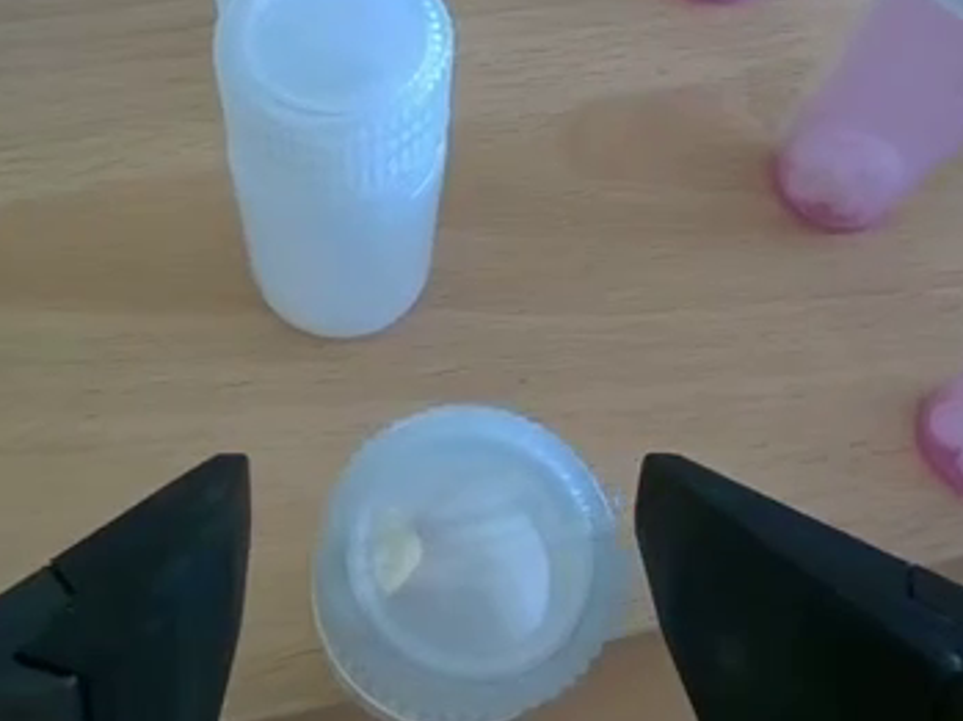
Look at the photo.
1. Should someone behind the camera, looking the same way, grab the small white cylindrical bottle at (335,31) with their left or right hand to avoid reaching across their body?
Left.
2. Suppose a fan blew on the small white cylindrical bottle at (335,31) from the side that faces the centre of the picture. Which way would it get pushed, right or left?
Left.
